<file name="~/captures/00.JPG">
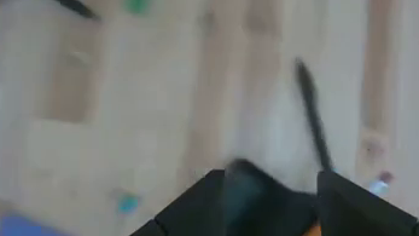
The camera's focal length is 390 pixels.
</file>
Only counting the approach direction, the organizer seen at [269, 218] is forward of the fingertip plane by 0.220 metres.
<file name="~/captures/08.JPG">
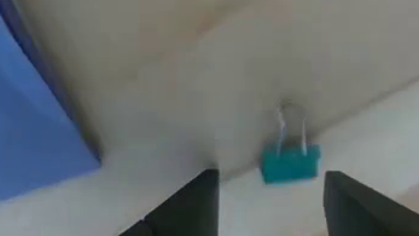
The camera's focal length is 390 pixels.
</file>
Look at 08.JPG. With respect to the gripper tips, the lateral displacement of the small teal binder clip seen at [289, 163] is 0.004 metres to the right.
